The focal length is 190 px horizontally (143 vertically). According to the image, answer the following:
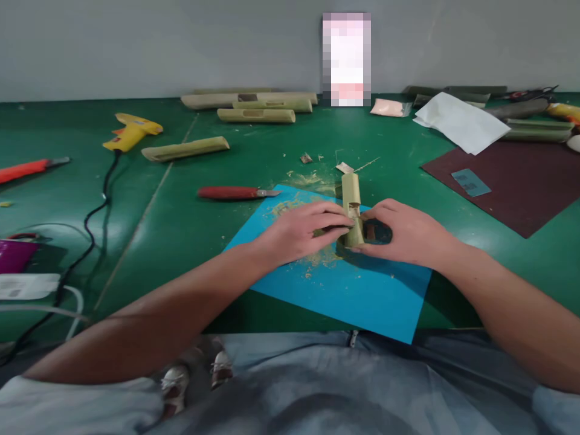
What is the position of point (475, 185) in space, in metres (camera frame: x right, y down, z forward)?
(0.312, -0.075, 0.252)

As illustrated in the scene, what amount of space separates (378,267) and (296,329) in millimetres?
274

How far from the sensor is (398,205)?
22.6cm

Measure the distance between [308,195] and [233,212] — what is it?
128mm

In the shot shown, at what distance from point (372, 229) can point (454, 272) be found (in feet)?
0.42

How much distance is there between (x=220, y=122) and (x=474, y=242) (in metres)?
0.59

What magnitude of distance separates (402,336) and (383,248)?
0.15 meters

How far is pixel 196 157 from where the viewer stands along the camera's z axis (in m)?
0.45

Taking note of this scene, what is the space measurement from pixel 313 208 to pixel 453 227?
220mm

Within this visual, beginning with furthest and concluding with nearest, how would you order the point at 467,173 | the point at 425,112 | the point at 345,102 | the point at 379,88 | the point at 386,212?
the point at 345,102 → the point at 379,88 → the point at 425,112 → the point at 467,173 → the point at 386,212

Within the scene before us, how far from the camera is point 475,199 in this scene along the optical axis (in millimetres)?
244

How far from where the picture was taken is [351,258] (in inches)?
10.51

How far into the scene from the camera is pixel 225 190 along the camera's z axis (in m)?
0.36

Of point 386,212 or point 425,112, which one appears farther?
point 425,112

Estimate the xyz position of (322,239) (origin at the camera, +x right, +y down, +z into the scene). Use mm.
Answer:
(40, 37, 238)

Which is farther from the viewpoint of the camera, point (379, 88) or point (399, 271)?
point (379, 88)

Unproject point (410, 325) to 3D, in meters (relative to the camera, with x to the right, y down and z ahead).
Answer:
(0.146, 0.180, 0.206)

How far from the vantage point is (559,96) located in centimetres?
26.0

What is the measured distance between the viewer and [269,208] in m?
0.34

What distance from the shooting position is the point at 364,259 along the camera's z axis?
0.851 ft

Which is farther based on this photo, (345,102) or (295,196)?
(345,102)

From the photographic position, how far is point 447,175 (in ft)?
0.90

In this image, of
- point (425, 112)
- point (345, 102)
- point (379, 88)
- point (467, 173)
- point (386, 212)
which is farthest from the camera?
point (345, 102)
